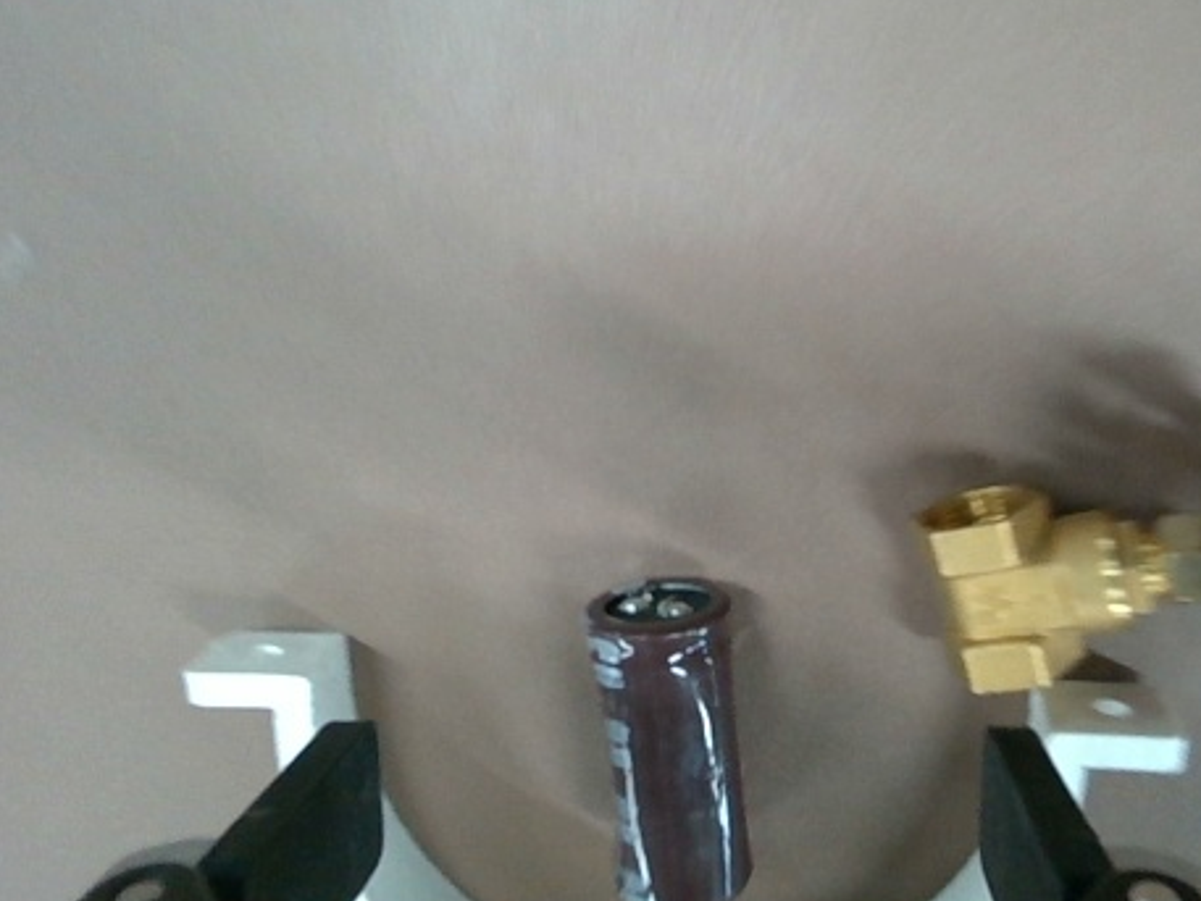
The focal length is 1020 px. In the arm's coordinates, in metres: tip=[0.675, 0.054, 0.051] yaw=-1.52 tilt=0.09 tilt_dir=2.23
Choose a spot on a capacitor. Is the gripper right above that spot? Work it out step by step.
Capacitor: at (671, 747)
Spot straight below the gripper: (702, 698)
Gap right in the image ≈ -0.006 m
Gap up in the image ≈ -0.010 m
Image right, in the arm's axes = (cos(yaw), sin(yaw)) = (cos(-1.52), sin(-1.52)) = (0.051, -0.999)
Image up, in the arm's axes = (-sin(yaw), cos(yaw)) = (0.999, 0.051)
Move = gap right × image right + gap up × image up = -0.006 × (0.051, -0.999) + (-0.010) × (0.999, 0.051) = (-0.010, 0.005) m
Target = tip + move = (0.675, 0.054) + (-0.010, 0.005) = (0.665, 0.059) m
Length of the move = √((-0.010)² + 0.005²) = 0.011 m
Lined up (within 0.02 m)? 0.011 < 0.02, so yes
